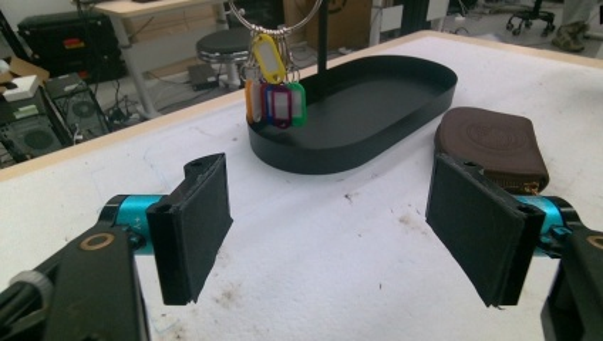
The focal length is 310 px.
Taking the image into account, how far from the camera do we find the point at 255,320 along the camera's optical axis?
18.4cm

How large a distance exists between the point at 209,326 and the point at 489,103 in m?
0.407

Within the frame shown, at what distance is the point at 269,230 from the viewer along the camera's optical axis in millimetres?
240

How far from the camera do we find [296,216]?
251mm

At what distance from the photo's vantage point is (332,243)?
227 millimetres

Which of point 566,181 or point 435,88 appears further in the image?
point 435,88

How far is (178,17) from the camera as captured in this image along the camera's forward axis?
1613mm

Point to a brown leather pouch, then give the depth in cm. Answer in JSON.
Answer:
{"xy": [498, 145], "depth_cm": 27.0}

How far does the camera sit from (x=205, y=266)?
0.084 m

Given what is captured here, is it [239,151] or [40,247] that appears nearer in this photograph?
[40,247]

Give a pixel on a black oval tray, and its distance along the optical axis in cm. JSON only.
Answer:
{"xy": [427, 91], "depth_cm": 42.5}

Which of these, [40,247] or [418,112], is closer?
[40,247]

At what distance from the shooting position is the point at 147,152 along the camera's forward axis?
342 mm

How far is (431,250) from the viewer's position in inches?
8.57

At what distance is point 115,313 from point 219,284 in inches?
6.59

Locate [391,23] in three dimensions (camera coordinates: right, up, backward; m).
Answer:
(0.641, 1.020, -2.143)

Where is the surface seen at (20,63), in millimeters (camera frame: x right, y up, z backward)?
(-1805, 684, -1975)

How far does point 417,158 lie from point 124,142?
330mm

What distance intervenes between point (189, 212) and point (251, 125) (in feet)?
0.878
